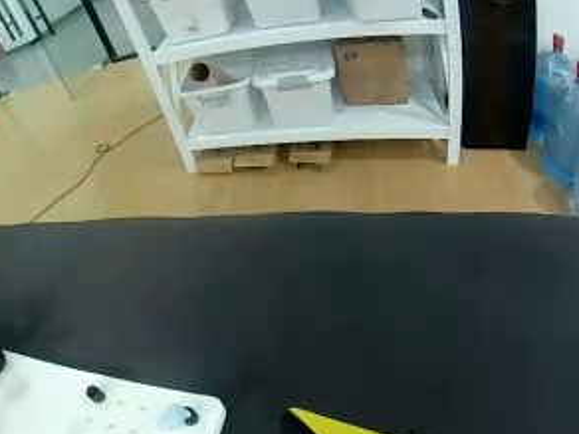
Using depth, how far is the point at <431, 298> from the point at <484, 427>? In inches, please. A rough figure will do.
Approx. 4in
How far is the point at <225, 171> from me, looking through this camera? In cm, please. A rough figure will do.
Approx. 178cm
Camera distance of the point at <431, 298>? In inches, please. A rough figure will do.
Approx. 12in
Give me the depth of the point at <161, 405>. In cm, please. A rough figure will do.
Approx. 27cm
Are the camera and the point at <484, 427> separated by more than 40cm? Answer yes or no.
No
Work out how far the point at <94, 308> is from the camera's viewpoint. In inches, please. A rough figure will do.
Approx. 14in
